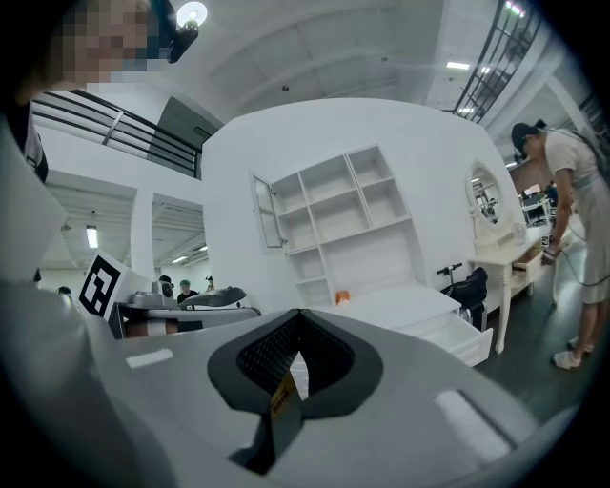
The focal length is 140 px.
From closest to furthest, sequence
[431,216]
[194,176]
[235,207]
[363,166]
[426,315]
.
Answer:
[426,315]
[431,216]
[363,166]
[235,207]
[194,176]

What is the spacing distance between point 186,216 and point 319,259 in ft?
8.38

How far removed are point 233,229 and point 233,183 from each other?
59.9 centimetres

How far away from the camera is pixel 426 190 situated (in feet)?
3.22

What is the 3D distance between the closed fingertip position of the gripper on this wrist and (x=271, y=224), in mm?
979

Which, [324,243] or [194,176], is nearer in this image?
[324,243]

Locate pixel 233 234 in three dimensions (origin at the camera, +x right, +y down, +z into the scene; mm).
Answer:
(-835, -89, 1619)

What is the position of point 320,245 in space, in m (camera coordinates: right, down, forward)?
(0.120, 0.022, 1.052)

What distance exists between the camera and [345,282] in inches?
47.52

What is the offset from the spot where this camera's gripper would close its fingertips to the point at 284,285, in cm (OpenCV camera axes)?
(-18.8, 37.0, 127.6)

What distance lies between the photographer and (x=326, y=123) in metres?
1.29

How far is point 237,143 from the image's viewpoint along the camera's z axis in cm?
170.4

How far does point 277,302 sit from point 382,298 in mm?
986

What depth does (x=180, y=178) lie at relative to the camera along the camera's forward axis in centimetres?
159.4

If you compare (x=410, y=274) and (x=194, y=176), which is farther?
(x=194, y=176)

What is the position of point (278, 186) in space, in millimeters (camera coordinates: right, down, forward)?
(-233, -513, 1263)

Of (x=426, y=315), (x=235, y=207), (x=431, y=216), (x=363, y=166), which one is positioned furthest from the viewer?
(x=235, y=207)

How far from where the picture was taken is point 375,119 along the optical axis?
1.13 m

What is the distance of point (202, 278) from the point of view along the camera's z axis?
196.51 inches

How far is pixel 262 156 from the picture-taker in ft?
5.02

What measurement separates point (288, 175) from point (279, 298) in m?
1.16

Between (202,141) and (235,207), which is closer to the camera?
(235,207)

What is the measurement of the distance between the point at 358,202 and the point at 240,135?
190.3 cm

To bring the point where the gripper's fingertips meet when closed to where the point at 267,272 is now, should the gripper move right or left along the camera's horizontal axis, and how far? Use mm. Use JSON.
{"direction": "left", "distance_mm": 374}

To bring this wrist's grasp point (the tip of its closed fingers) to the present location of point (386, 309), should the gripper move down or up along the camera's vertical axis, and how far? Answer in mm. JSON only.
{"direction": "down", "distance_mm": 345}

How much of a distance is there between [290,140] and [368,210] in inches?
47.12

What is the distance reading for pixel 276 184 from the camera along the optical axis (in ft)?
3.99
